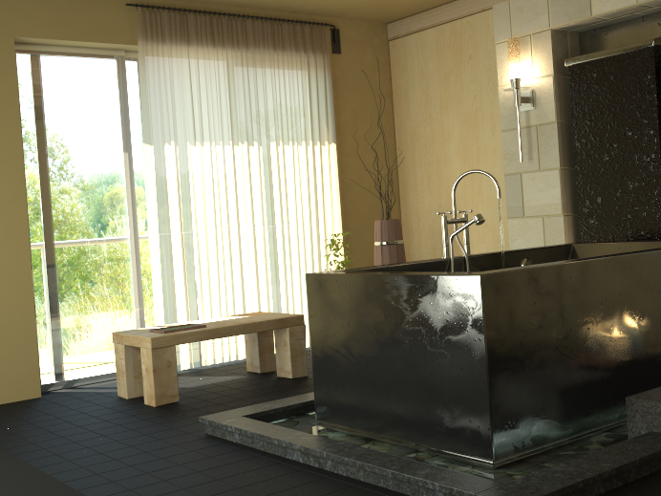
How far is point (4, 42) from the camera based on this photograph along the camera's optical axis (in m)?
5.22

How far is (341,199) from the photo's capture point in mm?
6965

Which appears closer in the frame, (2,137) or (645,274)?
(645,274)

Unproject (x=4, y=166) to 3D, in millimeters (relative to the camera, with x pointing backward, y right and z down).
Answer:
(-5206, -2057, -512)

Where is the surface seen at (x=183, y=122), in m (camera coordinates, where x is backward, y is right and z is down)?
(-5.99, -1.05, -0.90)

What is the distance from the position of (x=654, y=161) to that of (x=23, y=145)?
3977 millimetres

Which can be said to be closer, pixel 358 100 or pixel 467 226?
pixel 467 226

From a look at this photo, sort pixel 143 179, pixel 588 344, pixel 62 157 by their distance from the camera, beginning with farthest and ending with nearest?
pixel 143 179, pixel 62 157, pixel 588 344

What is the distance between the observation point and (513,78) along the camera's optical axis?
5.79m

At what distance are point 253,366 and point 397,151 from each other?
254 cm

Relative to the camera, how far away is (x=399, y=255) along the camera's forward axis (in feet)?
20.5

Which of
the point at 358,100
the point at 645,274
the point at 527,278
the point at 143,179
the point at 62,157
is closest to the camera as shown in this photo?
the point at 527,278

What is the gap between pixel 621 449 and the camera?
125 inches

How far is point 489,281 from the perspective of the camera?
10.6 feet

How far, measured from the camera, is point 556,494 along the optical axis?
277 cm

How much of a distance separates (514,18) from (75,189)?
3234mm

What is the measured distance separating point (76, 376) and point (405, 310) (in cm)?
301

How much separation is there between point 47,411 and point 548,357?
2.94m

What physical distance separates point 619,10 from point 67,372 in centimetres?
423

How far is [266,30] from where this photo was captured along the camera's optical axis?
21.2ft

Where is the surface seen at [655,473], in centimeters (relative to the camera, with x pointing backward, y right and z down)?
(-314, 116, 81)

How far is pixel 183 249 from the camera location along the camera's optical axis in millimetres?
5965

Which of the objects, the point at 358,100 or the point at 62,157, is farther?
the point at 358,100
